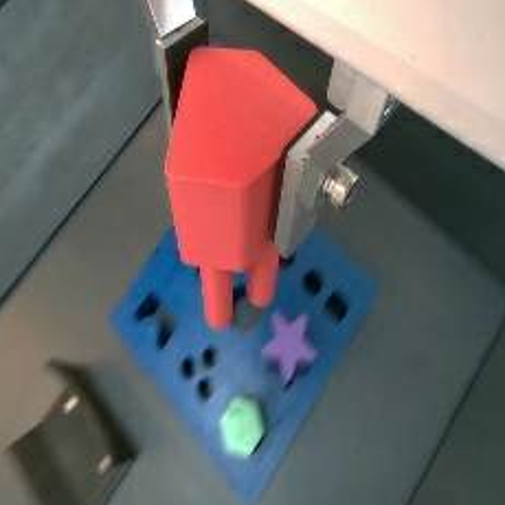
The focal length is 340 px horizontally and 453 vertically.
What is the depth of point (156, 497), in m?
0.41
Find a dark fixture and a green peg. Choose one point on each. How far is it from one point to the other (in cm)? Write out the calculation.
Dark fixture: at (69, 446), depth ≈ 43.7 cm
Green peg: at (244, 422), depth ≈ 32.5 cm
Offset in the image plane ≈ 22.8 cm
Depth offset = 43.7 - 32.5 = 11.2 cm
Total distance = √(offset in the image plane² + depth offset²) = √(22.8² + 11.2²) = 25.4 cm
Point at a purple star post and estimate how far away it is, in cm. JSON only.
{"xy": [290, 343], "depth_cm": 28.8}
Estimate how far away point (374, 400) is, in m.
0.40
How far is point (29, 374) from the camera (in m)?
0.48
